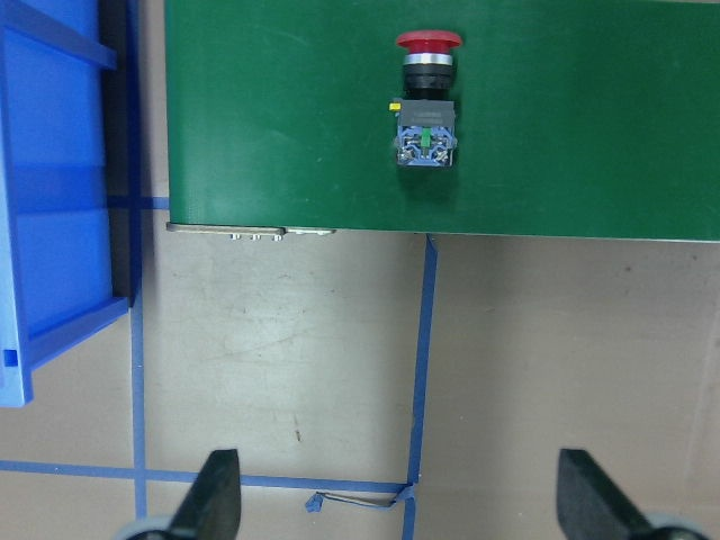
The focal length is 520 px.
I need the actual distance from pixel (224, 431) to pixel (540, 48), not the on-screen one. Close to 38.1 centimetres.
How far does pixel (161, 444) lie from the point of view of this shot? Depth: 45.3 centimetres.
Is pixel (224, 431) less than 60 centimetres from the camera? yes
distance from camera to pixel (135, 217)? Roughly 41.8 centimetres from the viewpoint.
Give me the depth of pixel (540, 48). Estimated at 32.8 centimetres.
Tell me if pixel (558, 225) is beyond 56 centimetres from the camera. no
